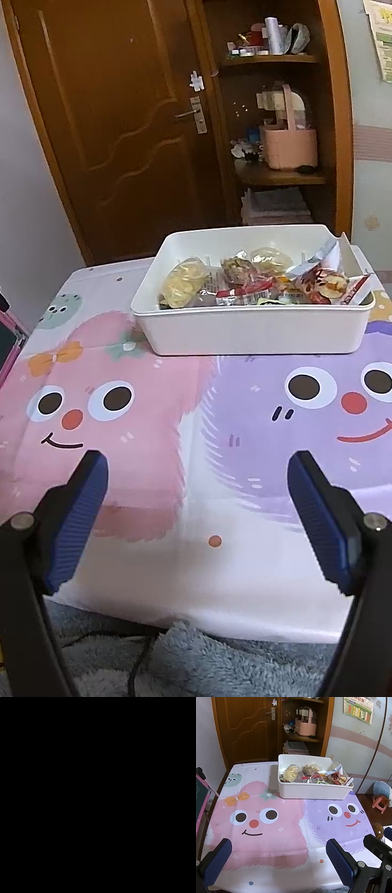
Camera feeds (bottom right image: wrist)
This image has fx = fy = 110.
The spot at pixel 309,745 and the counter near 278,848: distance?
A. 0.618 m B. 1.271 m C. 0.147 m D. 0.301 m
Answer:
B
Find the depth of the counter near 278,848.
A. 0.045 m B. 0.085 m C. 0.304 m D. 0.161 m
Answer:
C
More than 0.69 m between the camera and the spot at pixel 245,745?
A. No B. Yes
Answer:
B
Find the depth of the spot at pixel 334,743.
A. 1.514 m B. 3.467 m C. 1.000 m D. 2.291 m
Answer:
C
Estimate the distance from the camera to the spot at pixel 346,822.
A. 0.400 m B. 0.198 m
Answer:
A
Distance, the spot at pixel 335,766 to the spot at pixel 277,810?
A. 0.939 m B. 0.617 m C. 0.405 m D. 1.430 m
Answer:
C
